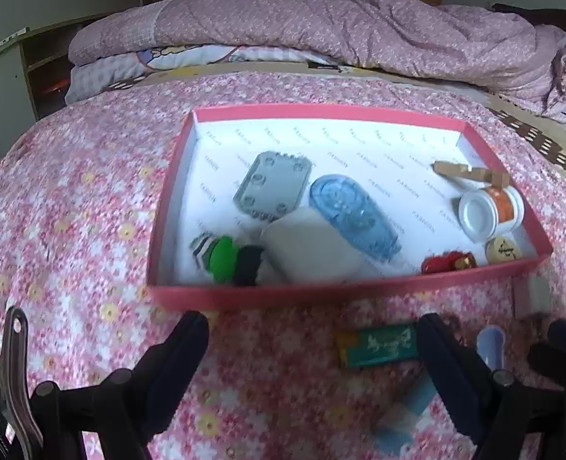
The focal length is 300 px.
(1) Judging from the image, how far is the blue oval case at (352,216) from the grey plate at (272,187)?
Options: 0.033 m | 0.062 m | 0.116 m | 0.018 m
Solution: 0.062 m
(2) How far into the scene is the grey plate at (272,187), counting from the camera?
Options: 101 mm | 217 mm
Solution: 217 mm
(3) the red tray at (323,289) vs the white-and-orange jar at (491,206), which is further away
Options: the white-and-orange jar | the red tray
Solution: the white-and-orange jar
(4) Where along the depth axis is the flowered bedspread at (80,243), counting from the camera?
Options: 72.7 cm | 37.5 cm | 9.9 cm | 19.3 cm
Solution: 19.3 cm
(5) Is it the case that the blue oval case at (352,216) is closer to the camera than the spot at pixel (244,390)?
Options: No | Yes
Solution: No
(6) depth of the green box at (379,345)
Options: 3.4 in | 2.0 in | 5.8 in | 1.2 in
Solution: 5.8 in
